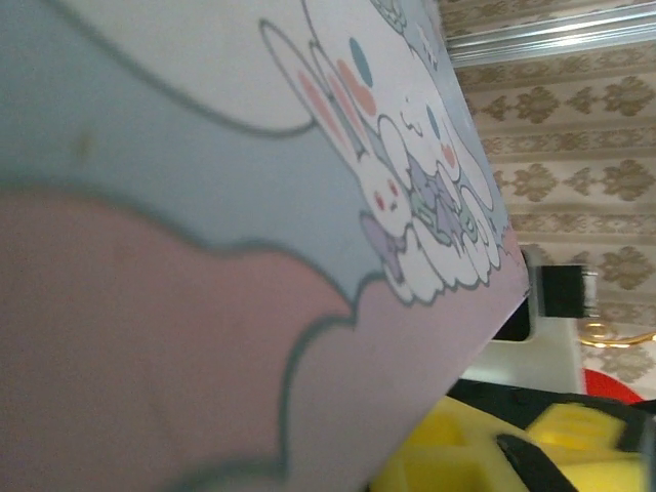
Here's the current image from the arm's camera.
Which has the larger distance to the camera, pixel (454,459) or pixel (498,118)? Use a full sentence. Depth comparison of pixel (454,459) and pixel (498,118): the farther is pixel (498,118).
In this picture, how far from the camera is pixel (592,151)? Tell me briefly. Pixel (592,151) sits 65.9 centimeters from the camera.
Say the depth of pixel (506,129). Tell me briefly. By my estimate, pixel (506,129) is 71.9 centimeters from the camera.
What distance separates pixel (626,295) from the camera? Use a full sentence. Relative to the camera, pixel (626,295) sits at a depth of 61.4 centimeters.
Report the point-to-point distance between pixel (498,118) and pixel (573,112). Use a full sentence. Measured point to point, pixel (498,118) and pixel (573,112) are 12.0 centimeters apart.
